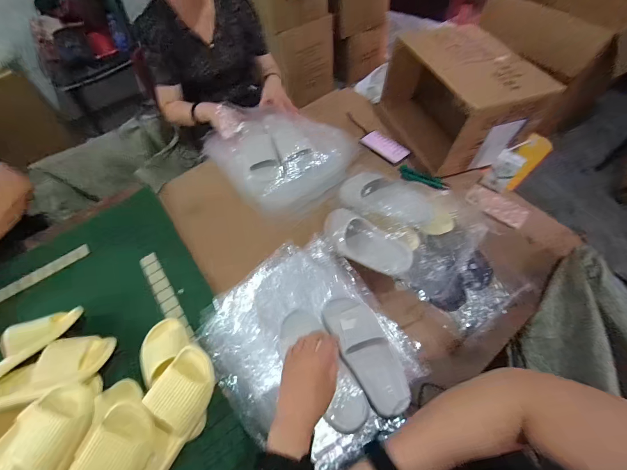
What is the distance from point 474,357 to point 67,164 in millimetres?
1305

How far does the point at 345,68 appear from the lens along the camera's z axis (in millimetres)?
1882

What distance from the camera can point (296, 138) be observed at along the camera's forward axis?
89.3 centimetres

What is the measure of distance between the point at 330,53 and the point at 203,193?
130.9 cm

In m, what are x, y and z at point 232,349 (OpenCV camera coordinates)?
(-0.177, 0.250, 0.654)

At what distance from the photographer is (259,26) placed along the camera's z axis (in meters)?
1.041

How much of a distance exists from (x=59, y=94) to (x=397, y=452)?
2339 mm

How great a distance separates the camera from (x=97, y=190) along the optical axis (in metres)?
0.979

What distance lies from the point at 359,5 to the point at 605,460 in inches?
81.14

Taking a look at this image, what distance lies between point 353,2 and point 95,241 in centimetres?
176.1

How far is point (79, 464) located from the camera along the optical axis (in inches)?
19.58

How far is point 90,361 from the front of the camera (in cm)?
63.4

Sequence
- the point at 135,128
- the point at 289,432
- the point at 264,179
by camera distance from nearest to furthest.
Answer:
1. the point at 289,432
2. the point at 264,179
3. the point at 135,128

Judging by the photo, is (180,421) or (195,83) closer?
(180,421)

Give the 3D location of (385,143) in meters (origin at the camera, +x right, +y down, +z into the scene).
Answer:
(0.222, -0.283, 0.928)

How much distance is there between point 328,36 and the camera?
1651mm

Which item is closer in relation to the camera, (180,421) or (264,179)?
(180,421)

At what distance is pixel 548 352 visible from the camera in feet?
2.098

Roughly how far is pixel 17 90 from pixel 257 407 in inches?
74.38

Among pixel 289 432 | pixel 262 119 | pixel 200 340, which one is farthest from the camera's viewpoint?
pixel 262 119

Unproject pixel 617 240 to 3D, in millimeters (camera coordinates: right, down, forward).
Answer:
(1407, 26, 1383)

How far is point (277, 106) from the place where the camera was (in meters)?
0.967

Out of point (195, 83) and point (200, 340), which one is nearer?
point (200, 340)
